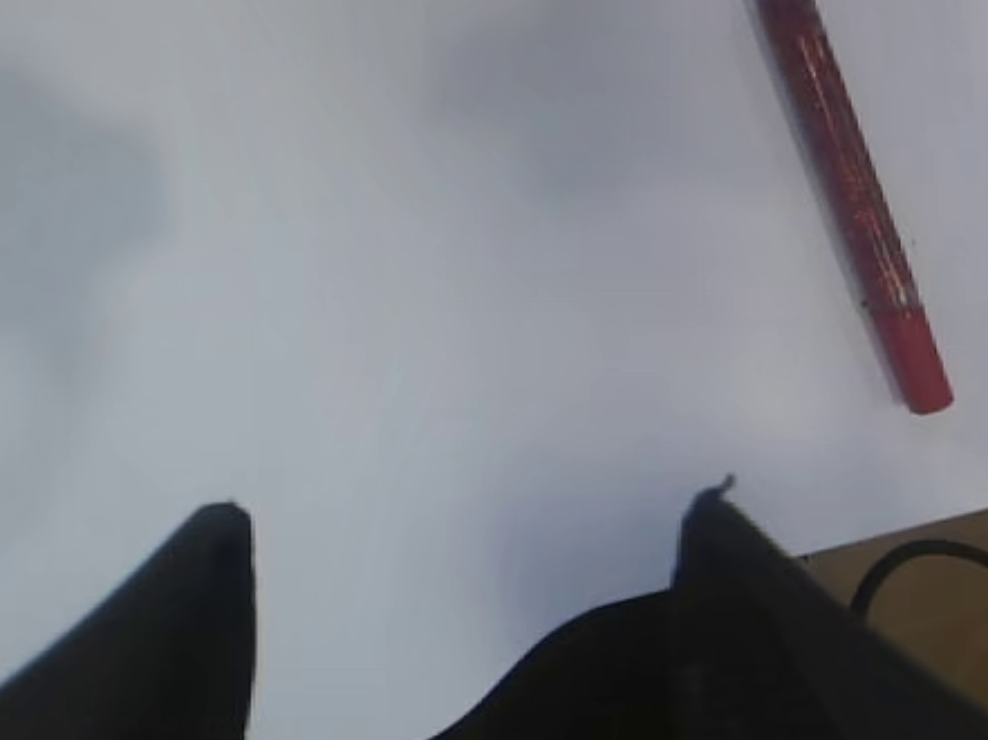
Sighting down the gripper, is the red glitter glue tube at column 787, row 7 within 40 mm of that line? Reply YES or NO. NO
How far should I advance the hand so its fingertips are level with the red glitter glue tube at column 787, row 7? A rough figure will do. 8 in
